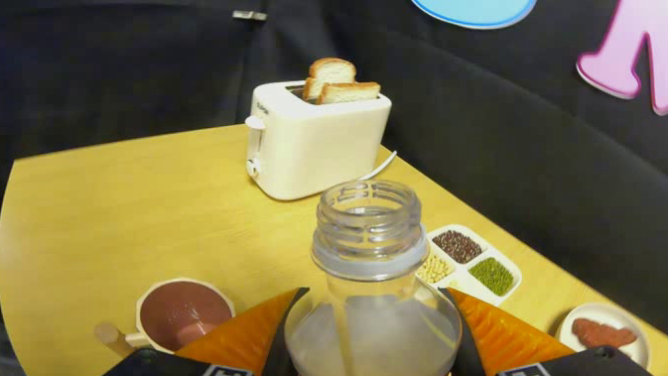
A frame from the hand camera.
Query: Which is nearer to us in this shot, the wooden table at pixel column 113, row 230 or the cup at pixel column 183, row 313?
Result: cup
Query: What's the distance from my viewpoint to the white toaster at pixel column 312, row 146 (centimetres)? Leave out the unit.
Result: 43
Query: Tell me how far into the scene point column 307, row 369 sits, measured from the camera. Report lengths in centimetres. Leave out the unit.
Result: 9
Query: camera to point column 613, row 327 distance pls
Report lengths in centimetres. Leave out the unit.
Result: 29
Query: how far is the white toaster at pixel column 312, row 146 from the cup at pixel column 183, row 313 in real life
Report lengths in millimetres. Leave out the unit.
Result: 290
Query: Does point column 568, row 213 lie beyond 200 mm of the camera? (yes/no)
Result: yes
